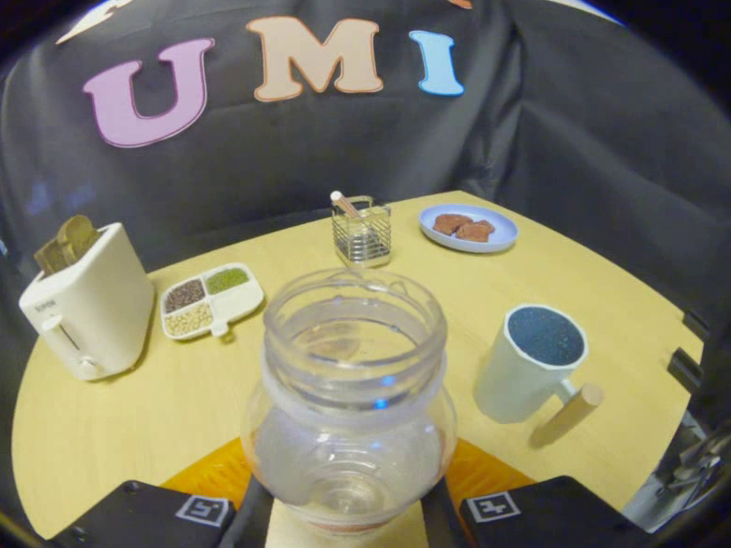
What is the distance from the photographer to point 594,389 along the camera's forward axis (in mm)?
161

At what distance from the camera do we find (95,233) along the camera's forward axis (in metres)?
0.307

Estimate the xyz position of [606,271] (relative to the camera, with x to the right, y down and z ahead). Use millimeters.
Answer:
(499, -27, 488)

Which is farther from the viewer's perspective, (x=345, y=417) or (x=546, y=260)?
(x=546, y=260)

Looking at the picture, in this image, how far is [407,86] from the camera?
684 mm

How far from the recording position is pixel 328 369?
0.068 metres

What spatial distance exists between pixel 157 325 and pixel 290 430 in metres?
0.400

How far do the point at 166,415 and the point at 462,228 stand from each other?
1.925 feet

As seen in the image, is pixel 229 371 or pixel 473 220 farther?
pixel 473 220

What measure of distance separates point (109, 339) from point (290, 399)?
0.333 meters

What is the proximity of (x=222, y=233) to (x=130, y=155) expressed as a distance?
1.086 ft

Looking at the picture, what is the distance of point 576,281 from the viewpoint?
1.487 feet

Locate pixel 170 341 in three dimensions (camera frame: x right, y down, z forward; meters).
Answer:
(-0.255, 0.095, 0.333)

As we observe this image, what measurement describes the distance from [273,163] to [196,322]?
0.483 meters

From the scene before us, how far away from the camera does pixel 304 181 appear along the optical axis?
71.4 centimetres

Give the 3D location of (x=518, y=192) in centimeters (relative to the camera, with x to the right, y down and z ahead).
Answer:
(57.2, -36.9, 101.5)

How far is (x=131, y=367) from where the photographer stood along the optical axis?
28.9 centimetres

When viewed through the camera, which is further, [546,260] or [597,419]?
[546,260]

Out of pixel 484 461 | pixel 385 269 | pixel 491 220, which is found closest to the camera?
pixel 484 461

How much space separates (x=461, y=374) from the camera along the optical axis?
0.297 meters

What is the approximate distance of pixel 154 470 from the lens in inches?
6.91

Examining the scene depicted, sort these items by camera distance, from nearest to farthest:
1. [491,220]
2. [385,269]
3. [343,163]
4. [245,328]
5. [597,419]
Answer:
[597,419]
[245,328]
[385,269]
[491,220]
[343,163]

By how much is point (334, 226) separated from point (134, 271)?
1.082 ft
